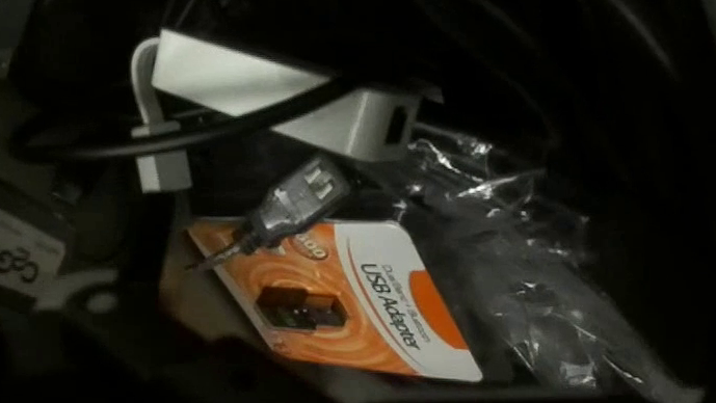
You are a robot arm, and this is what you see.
Query: Depth to point 418,78, please. (in m)
Result: 0.174 metres
Query: the depth at point 126,313? (in m)
Result: 0.106 metres
Query: Camera-to-point 241,83 range? (in m)
Result: 0.172 metres
Query: i need the depth for point 395,92
(in m)
Result: 0.170 metres
Query: From where this photo was taken, how far away is point 229,84? (in m)
Result: 0.173 metres
Query: What distance is point 404,84 from the camera at? (in m)
Result: 0.172 metres
Query: What is the depth value of point 44,348? (in m)
Result: 0.102 metres
